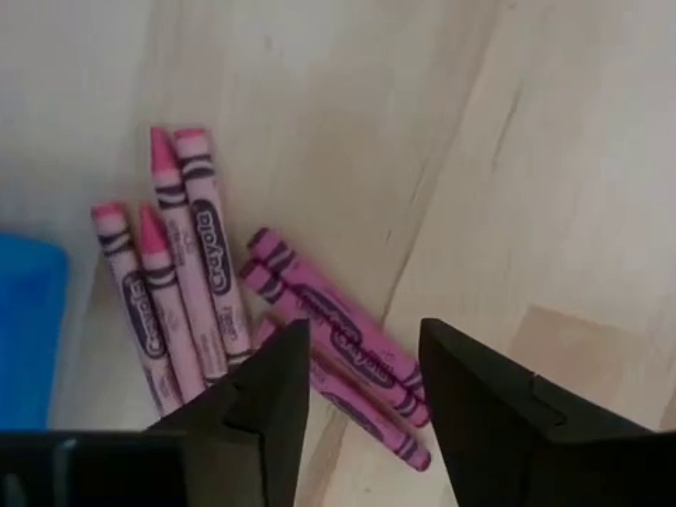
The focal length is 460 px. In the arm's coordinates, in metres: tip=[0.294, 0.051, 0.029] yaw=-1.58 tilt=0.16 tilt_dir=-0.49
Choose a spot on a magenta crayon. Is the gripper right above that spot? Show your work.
Magenta crayon: at (165, 164)
Spot straight below the gripper: (351, 285)
Gap right in the picture ≈ -0.053 m
Gap up in the picture ≈ 0.039 m
Picture right, in the arm's axes = (cos(yaw), sin(yaw)) = (cos(-1.58), sin(-1.58)) = (-0.009, -1.000)
Picture up, in the arm's axes = (-sin(yaw), cos(yaw)) = (1.000, -0.009)
Move = gap right × picture right + gap up × picture up = -0.053 × (-0.009, -1.000) + 0.039 × (1.000, -0.009) = (0.039, 0.053) m
Target = tip + move = (0.294, 0.051) + (0.039, 0.053) = (0.333, 0.104) m
Distance to move = √(0.039² + 0.053²) = 0.066 m
Lined up (within 0.02 m)? 0.066 ≥ 0.02, so no
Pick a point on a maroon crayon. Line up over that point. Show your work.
Maroon crayon: at (331, 340)
Spot straight below the gripper: (351, 285)
Gap right in the picture ≈ -0.007 m
Gap up in the picture ≈ -0.015 m
Picture right, in the arm's axes = (cos(yaw), sin(yaw)) = (cos(-1.58), sin(-1.58)) = (-0.009, -1.000)
Picture up, in the arm's axes = (-sin(yaw), cos(yaw)) = (1.000, -0.009)
Move = gap right × picture right + gap up × picture up = -0.007 × (-0.009, -1.000) + (-0.015) × (1.000, -0.009) = (-0.015, 0.007) m
Target = tip + move = (0.294, 0.051) + (-0.015, 0.007) = (0.279, 0.058) m
Distance to move = √((-0.015)² + 0.007²) = 0.017 m
Lined up to begin with (within 0.02 m)? 0.017 < 0.02, so yes
